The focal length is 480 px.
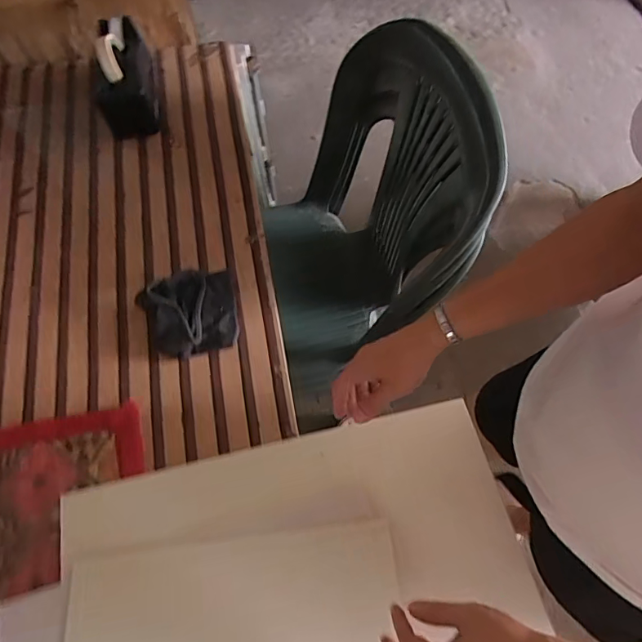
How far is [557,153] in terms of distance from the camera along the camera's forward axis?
5.884ft

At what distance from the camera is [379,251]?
103.8 cm

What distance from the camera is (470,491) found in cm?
58.6

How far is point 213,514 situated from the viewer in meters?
0.592

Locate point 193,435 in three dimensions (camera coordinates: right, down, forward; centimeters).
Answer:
(-16.5, 14.8, 64.5)

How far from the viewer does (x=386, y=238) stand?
0.984 meters

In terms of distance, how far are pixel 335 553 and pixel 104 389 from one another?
0.378m

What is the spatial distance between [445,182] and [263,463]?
475mm

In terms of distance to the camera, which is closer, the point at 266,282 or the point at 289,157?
the point at 266,282

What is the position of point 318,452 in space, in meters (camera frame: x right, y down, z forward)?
(-0.001, 0.169, 0.630)

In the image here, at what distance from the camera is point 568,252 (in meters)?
0.452

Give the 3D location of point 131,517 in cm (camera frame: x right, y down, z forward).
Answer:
(-22.1, 22.9, 58.8)

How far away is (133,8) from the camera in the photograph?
0.979 metres

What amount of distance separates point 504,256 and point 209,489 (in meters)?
1.282

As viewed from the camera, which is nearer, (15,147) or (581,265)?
(581,265)

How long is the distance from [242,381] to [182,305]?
13.5 centimetres

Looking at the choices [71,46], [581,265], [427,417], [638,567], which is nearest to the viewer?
[638,567]

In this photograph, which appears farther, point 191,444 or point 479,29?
point 479,29

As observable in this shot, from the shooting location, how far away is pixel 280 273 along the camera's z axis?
1.041 m

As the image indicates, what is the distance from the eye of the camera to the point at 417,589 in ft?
1.846

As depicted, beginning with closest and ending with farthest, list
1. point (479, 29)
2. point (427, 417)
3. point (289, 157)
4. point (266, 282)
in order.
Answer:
1. point (427, 417)
2. point (266, 282)
3. point (289, 157)
4. point (479, 29)

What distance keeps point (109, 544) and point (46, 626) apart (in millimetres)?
98

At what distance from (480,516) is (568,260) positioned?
0.316m
